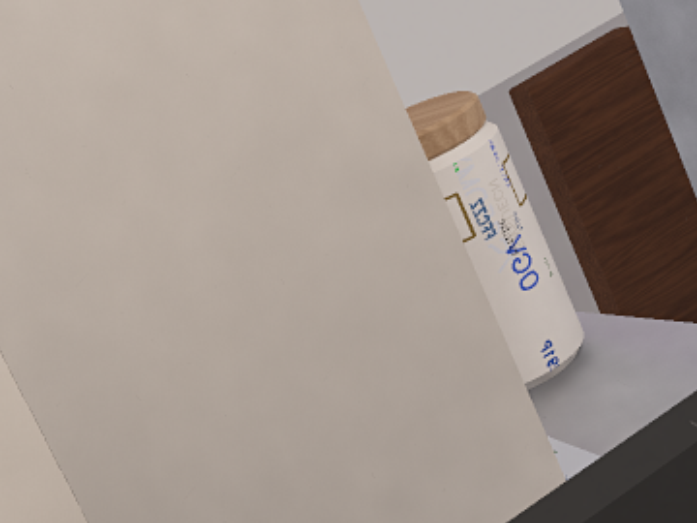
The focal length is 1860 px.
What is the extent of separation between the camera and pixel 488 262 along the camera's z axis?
894 mm

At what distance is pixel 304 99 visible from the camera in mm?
601

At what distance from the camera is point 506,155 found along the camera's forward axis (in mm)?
907

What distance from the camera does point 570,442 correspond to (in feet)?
2.742

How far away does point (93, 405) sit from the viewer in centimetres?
52.1
